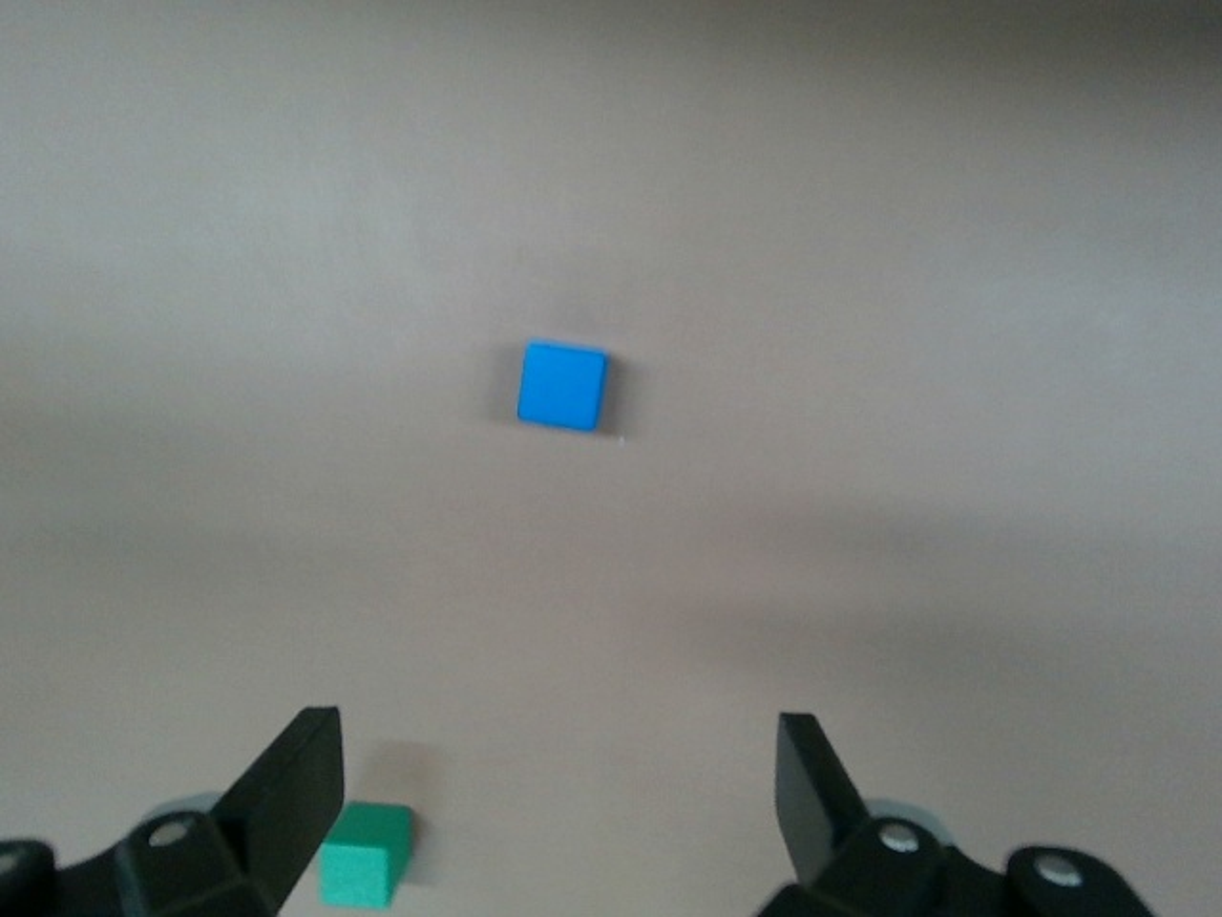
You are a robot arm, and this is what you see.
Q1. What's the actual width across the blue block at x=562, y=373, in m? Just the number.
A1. 0.051

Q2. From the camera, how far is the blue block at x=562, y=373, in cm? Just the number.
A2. 47.1

